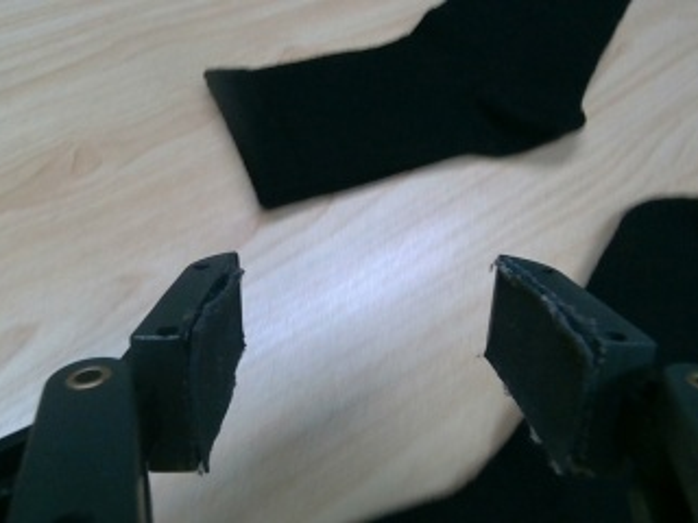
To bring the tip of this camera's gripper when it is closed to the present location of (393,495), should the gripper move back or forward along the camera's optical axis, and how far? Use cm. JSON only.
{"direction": "forward", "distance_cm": 2.0}

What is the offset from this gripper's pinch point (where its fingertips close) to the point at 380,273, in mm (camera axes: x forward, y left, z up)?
(55, -8, 3)

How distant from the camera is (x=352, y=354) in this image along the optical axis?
0.501ft

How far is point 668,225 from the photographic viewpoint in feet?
0.62

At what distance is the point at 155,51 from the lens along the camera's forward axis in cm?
21.3

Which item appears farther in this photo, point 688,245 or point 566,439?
point 688,245

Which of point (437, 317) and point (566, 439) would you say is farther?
point (437, 317)

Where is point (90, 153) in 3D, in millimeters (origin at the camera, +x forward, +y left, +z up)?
(181, 102, 43)

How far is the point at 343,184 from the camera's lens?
186 millimetres

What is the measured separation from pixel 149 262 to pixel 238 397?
0.189 feet

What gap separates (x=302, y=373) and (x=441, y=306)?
5.3 centimetres

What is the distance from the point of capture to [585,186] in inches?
7.81

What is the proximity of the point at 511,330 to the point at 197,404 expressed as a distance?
0.06m

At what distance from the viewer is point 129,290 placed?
155mm

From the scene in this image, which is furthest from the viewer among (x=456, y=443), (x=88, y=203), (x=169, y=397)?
(x=88, y=203)

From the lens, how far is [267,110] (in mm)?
200

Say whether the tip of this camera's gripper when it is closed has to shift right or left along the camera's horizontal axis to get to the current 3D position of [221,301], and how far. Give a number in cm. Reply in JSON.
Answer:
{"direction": "left", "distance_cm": 2.5}

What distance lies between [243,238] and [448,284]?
75mm

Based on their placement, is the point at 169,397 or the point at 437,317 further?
the point at 437,317

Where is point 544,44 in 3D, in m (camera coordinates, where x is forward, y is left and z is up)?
(0.240, -0.097, 0.108)

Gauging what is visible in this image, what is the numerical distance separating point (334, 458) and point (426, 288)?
64mm

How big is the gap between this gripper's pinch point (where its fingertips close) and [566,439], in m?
0.05

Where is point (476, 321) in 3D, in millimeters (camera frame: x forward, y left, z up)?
(163, -43, -20)

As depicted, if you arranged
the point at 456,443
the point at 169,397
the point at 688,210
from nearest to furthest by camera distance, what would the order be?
1. the point at 169,397
2. the point at 456,443
3. the point at 688,210

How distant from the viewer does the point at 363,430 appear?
142mm

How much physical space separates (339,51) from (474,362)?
0.16 m

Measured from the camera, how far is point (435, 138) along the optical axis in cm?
20.2
